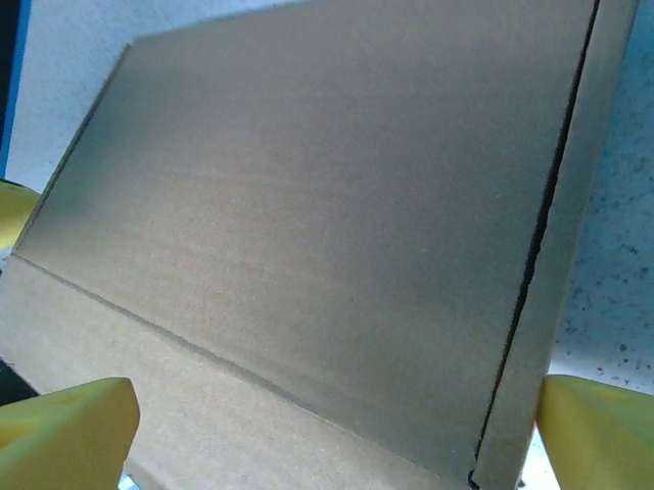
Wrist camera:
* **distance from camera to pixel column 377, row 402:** 0.12 m
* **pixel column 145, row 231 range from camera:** 0.21 m
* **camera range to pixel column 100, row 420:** 0.08 m
